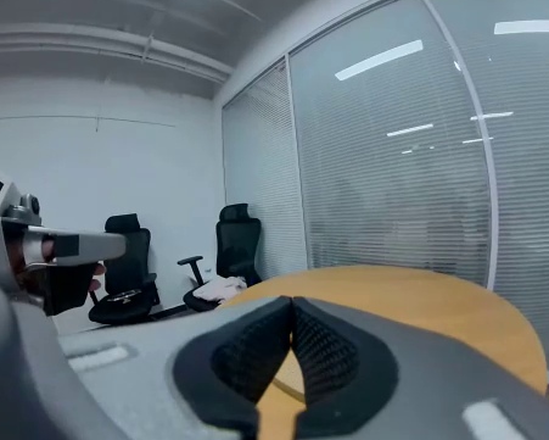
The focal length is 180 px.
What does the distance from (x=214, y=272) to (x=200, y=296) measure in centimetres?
85.1

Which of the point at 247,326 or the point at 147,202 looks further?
the point at 147,202

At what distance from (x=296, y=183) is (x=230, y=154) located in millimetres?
1009

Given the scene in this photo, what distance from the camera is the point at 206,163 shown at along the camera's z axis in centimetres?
213.3

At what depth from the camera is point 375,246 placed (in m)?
0.939

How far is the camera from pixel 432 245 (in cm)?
71.3

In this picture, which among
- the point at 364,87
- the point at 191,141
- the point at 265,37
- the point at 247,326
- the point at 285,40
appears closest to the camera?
the point at 247,326

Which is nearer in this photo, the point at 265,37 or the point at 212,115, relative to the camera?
the point at 265,37

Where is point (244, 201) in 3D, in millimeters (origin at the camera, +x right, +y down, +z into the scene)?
(-305, -180, 1823)

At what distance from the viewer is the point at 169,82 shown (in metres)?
1.805

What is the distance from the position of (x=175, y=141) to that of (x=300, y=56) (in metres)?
1.597

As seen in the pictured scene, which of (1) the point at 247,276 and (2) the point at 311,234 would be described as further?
(1) the point at 247,276

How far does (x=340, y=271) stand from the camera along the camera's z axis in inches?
36.11

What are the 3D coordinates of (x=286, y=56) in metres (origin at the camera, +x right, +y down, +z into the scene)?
(0.071, -1.361, 1.204)

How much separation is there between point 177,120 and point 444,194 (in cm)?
256.9

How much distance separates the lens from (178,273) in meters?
1.939

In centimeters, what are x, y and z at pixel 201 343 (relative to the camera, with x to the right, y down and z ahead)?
(-3.2, 5.4, 7.1)

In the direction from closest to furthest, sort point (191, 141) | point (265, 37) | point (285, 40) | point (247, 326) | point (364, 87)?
point (247, 326)
point (364, 87)
point (285, 40)
point (265, 37)
point (191, 141)

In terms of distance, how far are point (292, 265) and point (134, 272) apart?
56.77 inches

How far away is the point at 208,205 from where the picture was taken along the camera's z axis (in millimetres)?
2153

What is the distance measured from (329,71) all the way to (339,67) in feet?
0.248

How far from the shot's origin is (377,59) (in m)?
0.739

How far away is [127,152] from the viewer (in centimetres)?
159.7
